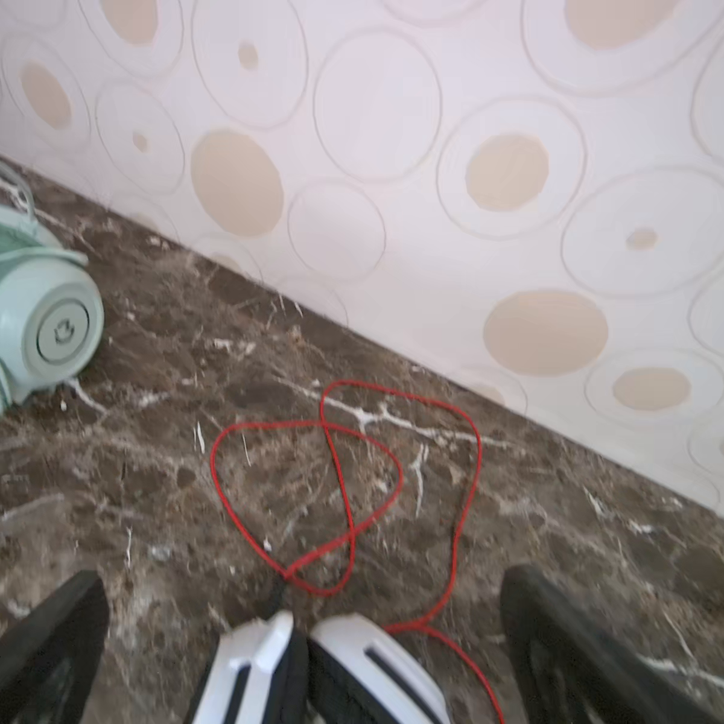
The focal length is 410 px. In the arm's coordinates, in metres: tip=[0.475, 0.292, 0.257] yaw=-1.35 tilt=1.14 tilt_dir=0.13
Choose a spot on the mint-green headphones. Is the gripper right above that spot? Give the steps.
Mint-green headphones: at (6, 290)
Where the gripper would land: (242, 647)
Error right in the image ≈ -0.186 m
Error up in the image ≈ 0.194 m
Image right, in the arm's axes = (cos(yaw), sin(yaw)) = (cos(-1.35), sin(-1.35)) = (0.219, -0.976)
Image up, in the arm's axes = (-sin(yaw), cos(yaw)) = (0.976, 0.219)
Move = error right × image right + error up × image up = -0.186 × (0.219, -0.976) + 0.194 × (0.976, 0.219) = (0.149, 0.224) m
New position = tip + move = (0.475, 0.292) + (0.149, 0.224) = (0.624, 0.516) m
Distance to move = √(0.149² + 0.224²) = 0.269 m
Lined up (within 0.02 m)? 0.269 ≥ 0.02, so no
